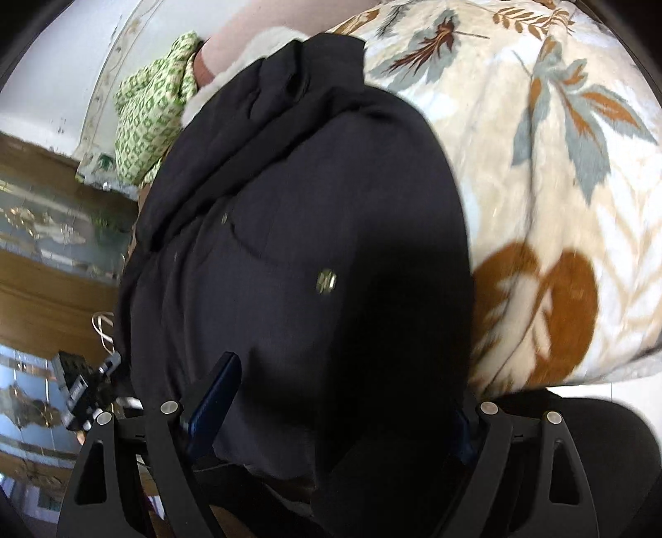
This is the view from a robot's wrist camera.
Compute the depth of the spot at pixel x=265, y=266 in camera coordinates. In centimetres, please. Tell me briefly.
It's 15.1 centimetres away.
Compare the depth of the spot at pixel x=272, y=453 and the spot at pixel x=492, y=274. Which is farther? Tell me briefly.
I'd go with the spot at pixel x=272, y=453.
In terms of distance from the camera, does the spot at pixel x=427, y=428 exceed the spot at pixel x=300, y=470?
no
Determine whether the spot at pixel x=309, y=235 is positioned farther from the camera than the spot at pixel x=421, y=234.
yes
